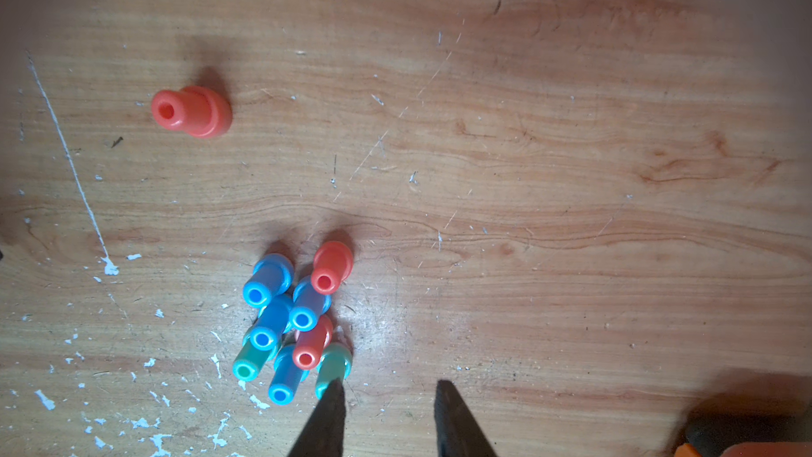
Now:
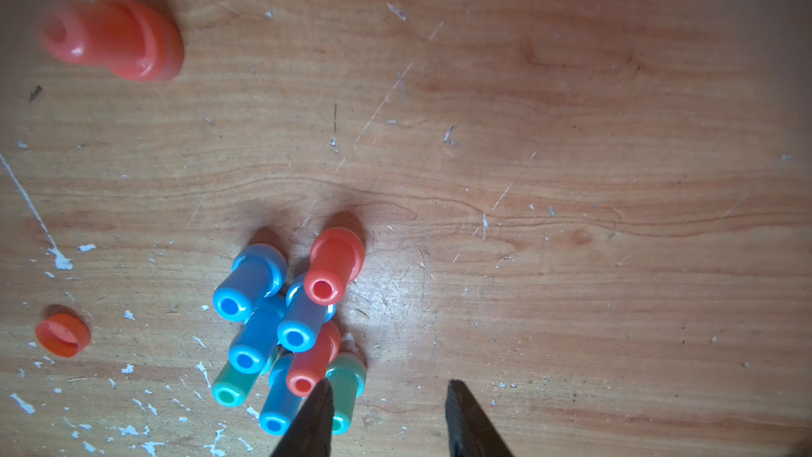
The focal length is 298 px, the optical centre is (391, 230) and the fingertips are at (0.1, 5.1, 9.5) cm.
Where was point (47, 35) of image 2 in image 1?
[160, 113]
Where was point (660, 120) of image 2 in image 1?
[549, 171]
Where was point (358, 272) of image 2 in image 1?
[348, 275]
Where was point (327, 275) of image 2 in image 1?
[328, 272]
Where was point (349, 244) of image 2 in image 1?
[342, 253]
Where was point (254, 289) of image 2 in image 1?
[273, 285]
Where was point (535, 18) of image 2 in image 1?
[465, 107]
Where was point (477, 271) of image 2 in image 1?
[435, 275]
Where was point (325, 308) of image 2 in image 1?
[324, 299]
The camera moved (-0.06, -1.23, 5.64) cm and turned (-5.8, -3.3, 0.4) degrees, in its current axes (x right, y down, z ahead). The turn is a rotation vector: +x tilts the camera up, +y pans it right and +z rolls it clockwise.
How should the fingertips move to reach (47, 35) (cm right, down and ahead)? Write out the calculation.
In image 1: (160, 113)
Lens distortion: small
Corrected for the turn = (160, 113) rotated by (5.8, 3.3, -0.4) degrees = (176, 84)
Parallax in x = 176 - 47 = 129 px
Pixels from centre = 176 - 391 = -215 px
Depth = (focal length * move right - pixels from centre * move ahead) / parallax = (298 * (-0.06) - (-215) * 5.64) / 129 = (-17.88 - (-1212.6)) / 129 = 1194.72 / 129 = 9.3 cm
Right of the camera ~ -10.8 cm
Down from the camera ~ -5.6 cm
Offset = (right, down, depth) - fingertips = (-10.8, -5.6, 9.3) - (0.1, 5.1, 9.5) = (-10.9, -10.7, -0.2) cm
Between the fingers? no
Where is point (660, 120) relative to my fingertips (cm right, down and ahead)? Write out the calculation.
In image 1: (549, 171)
Lens distortion: small
Corrected for the turn = (549, 171) rotated by (5.8, 3.3, -0.4) degrees = (576, 135)
Parallax in x = 576 - 660 = -84 px
Pixels from centre = 576 - 391 = 185 px
Depth = (focal length * move right - pixels from centre * move ahead) / parallax = (298 * (-0.06) - 185 * 5.64) / (-84) = (-17.88 - 1043.4) / (-84) = -1061.28 / (-84) = 12.6 cm
Right of the camera ~ 11.5 cm
Down from the camera ~ -4.3 cm
Offset = (right, down, depth) - fingertips = (11.5, -4.3, 12.6) - (0.1, 5.1, 9.5) = (11.4, -9.4, 3.1) cm
Between the fingers? no
